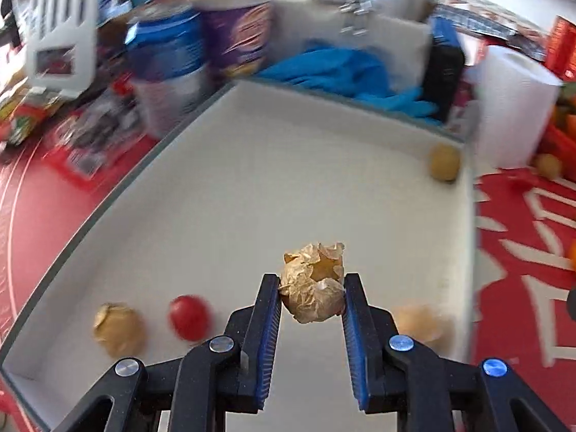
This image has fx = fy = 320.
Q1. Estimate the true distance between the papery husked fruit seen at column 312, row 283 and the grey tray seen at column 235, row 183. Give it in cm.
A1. Around 13.2 cm

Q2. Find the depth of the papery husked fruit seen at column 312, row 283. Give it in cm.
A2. Around 10.6 cm

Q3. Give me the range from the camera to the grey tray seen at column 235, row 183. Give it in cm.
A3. Around 21.9 cm

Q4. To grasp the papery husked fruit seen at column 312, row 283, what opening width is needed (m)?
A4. Around 0.022 m

